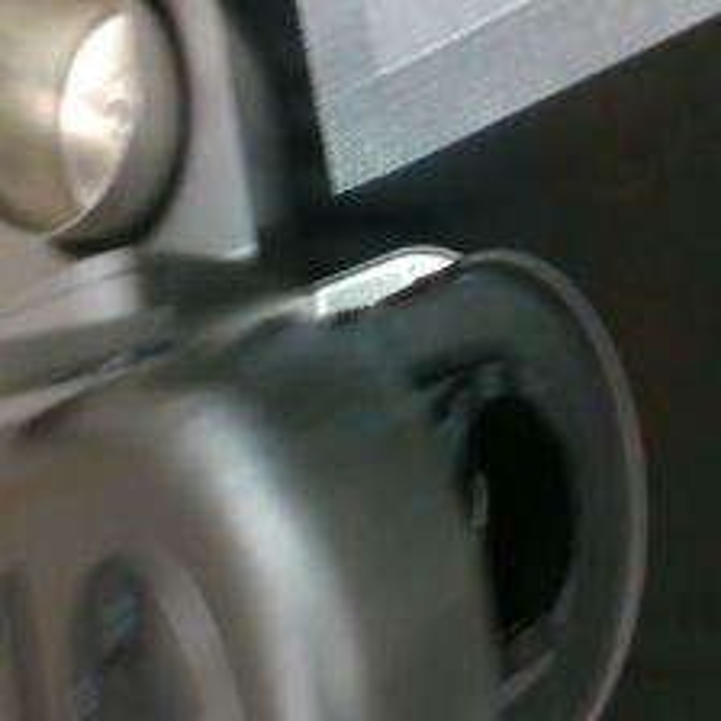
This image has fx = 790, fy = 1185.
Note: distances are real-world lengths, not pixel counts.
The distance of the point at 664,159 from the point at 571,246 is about 2.5 in.
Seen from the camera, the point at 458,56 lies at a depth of 19.7 in.
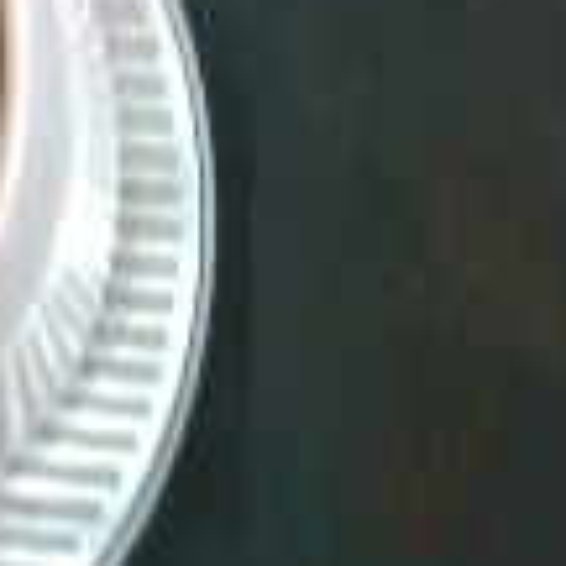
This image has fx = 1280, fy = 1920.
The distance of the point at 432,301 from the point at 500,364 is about 0.8 in.
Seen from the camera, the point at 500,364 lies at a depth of 13.1 in.
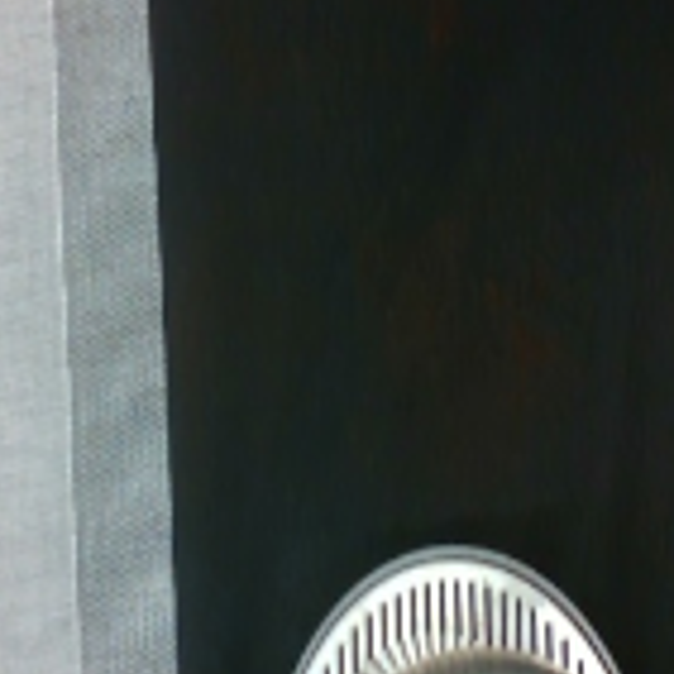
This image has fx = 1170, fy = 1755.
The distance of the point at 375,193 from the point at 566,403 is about 3.8 in.
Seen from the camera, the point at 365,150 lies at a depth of 19.3 in.
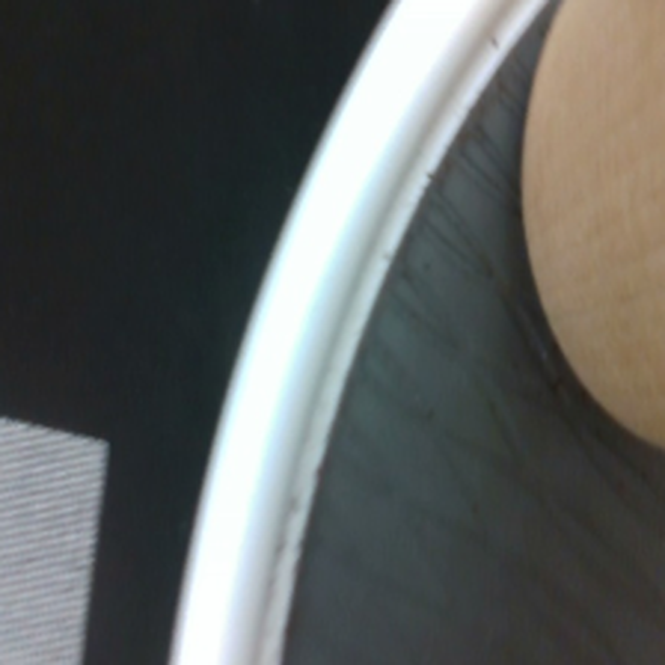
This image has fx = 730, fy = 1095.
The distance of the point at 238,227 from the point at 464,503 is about 7.8 in.
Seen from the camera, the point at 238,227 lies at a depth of 12.0 in.
